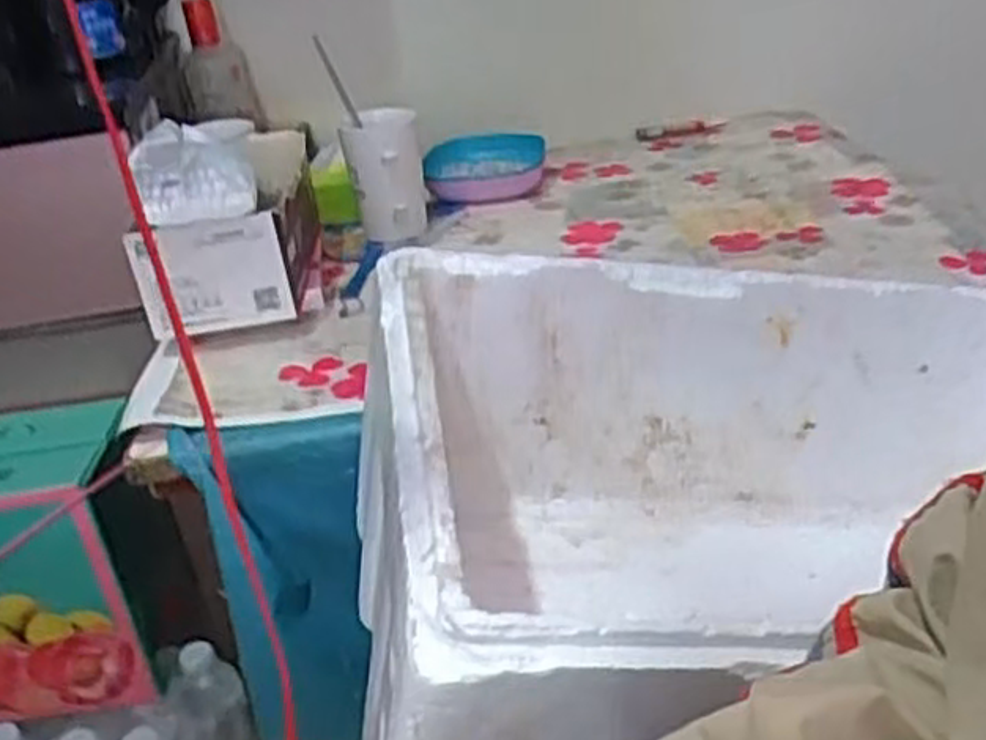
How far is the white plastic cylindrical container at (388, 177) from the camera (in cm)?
110.5
